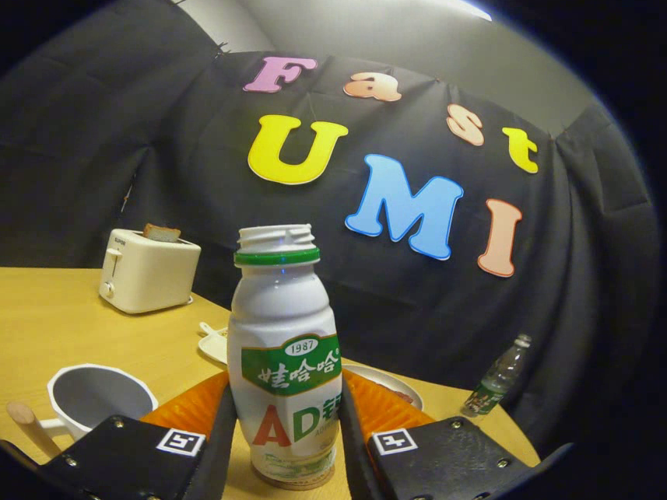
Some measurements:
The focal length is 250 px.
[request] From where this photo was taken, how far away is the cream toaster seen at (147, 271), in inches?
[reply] 17.0 in
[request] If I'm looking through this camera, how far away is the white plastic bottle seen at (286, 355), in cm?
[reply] 8.9 cm
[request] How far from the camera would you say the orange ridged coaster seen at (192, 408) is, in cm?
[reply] 7.7 cm
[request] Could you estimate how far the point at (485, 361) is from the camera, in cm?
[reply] 73.4 cm
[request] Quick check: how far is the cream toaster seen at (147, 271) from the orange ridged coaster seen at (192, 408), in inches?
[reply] 19.1 in
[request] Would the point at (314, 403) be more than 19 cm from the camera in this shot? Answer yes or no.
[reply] no
